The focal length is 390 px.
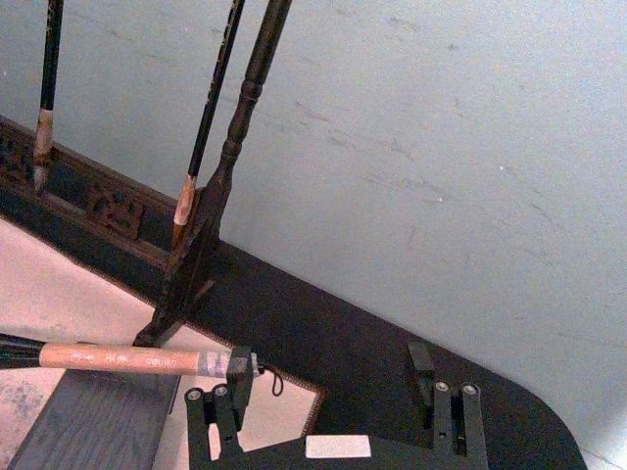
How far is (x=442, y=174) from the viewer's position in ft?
1.273

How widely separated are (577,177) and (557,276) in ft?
0.335

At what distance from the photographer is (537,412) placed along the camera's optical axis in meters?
0.402

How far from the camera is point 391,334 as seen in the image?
16.87 inches

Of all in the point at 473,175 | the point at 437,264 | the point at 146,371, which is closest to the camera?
the point at 146,371

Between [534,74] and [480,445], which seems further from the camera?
[534,74]

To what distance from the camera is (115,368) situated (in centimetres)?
20.5

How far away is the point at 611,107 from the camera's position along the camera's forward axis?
13.06 inches

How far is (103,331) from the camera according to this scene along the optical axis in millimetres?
293

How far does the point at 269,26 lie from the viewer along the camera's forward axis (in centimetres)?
22.6

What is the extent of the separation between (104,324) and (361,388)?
8.75 inches

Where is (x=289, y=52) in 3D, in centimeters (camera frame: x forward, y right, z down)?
(38.7, -2.2, -18.5)

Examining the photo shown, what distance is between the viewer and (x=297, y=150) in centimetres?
41.9

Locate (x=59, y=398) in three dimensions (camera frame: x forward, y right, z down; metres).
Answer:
(0.195, -0.129, 0.083)

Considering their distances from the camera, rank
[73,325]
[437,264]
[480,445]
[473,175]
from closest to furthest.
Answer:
[480,445] < [73,325] < [473,175] < [437,264]

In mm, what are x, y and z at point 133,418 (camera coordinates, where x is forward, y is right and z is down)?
(198, -92, 95)

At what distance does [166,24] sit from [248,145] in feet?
0.502

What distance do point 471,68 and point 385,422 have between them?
1.057ft

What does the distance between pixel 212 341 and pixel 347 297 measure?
0.186 meters

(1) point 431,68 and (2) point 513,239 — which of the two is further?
(2) point 513,239

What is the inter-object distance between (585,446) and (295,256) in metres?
0.399

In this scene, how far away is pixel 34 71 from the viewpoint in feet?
1.556
